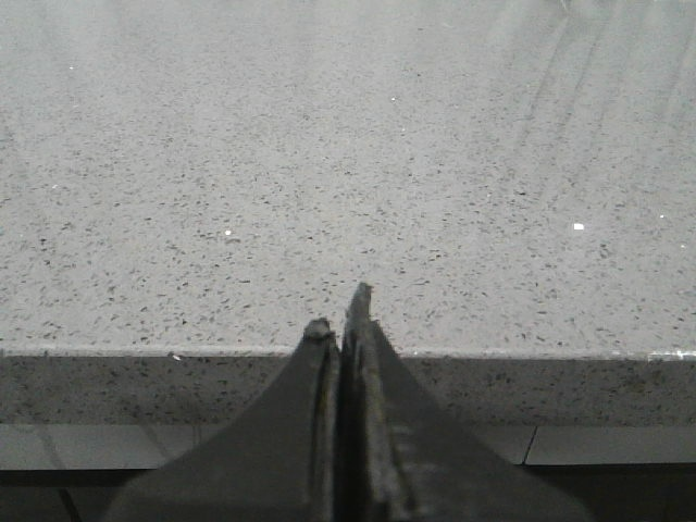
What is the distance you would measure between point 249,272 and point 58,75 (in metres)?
0.296

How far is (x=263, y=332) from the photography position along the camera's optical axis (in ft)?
0.611

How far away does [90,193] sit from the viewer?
0.861 feet

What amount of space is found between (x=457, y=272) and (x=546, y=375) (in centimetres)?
5.3

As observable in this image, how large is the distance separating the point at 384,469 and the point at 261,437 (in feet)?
0.055

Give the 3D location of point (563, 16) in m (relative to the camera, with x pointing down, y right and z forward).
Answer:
(-0.253, 0.247, 0.618)

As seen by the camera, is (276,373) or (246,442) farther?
(276,373)

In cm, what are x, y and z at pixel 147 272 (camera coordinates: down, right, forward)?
(1.4, -8.0, 21.2)

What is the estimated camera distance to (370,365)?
3.70 inches

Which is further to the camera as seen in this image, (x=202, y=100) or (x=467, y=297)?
(x=202, y=100)

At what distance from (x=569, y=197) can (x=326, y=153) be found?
0.132m

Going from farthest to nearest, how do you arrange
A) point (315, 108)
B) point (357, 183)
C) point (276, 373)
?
point (315, 108) > point (357, 183) > point (276, 373)

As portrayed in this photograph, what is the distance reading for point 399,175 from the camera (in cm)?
28.6

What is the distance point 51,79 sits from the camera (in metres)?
0.398

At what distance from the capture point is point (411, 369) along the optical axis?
0.181 m

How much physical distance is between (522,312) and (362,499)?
0.138 meters

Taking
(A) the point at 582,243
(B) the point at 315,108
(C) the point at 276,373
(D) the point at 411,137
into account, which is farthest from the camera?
(B) the point at 315,108

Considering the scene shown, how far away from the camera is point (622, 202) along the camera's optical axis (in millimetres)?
267

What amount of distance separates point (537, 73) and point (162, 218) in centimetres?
33.3

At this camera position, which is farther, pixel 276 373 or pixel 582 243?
pixel 582 243

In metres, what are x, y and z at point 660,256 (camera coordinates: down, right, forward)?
(0.008, 0.133, 0.230)

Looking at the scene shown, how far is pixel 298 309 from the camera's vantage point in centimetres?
19.6

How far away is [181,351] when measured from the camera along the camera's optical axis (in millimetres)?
178
